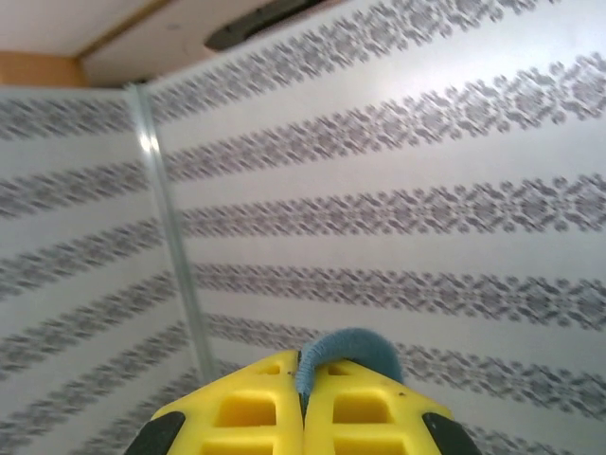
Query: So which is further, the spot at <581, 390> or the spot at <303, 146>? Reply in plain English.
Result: Looks like the spot at <303, 146>.
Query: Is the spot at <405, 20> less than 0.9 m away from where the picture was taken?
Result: Yes.
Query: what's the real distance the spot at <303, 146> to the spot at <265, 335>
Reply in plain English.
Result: Close to 0.440 m.
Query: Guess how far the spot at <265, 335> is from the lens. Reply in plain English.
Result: Approximately 0.849 m.
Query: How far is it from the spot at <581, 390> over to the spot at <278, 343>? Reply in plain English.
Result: Straight line: 0.547 m.
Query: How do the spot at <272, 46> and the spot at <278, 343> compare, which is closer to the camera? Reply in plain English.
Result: The spot at <272, 46>, it seems.
